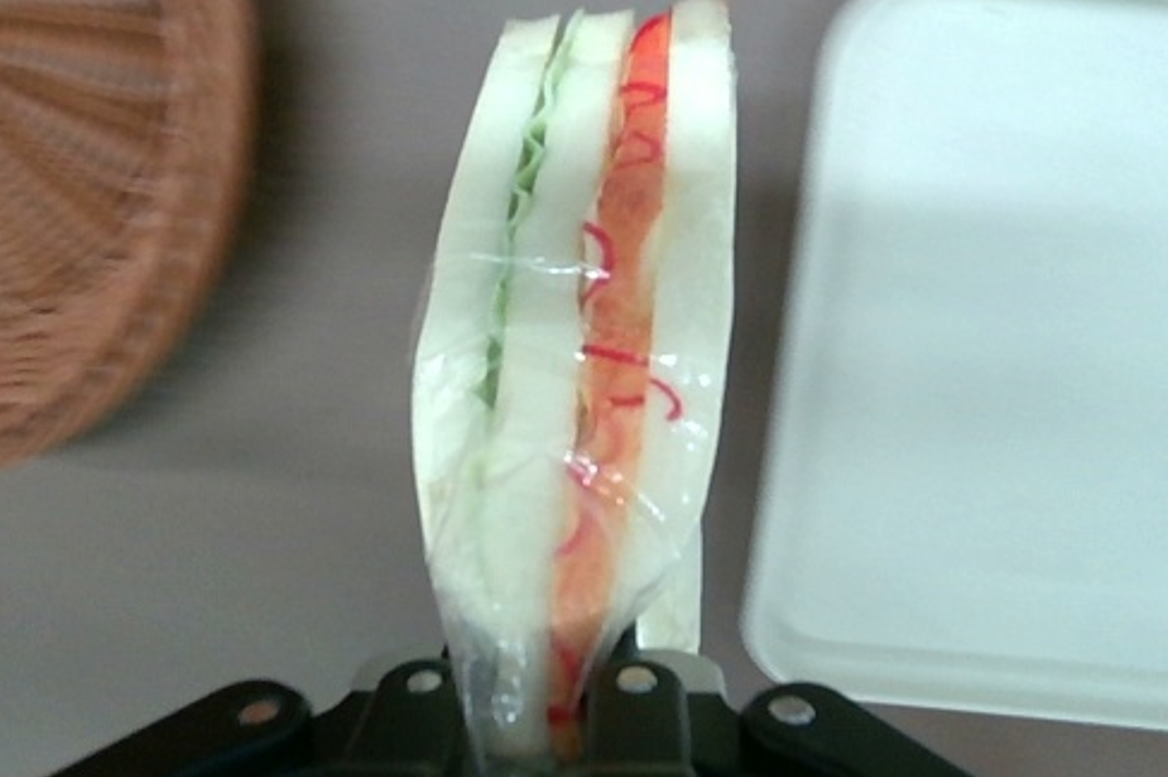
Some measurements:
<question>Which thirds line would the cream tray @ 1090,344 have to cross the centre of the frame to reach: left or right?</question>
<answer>left</answer>
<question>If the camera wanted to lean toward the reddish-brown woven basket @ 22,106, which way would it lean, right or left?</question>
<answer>left</answer>
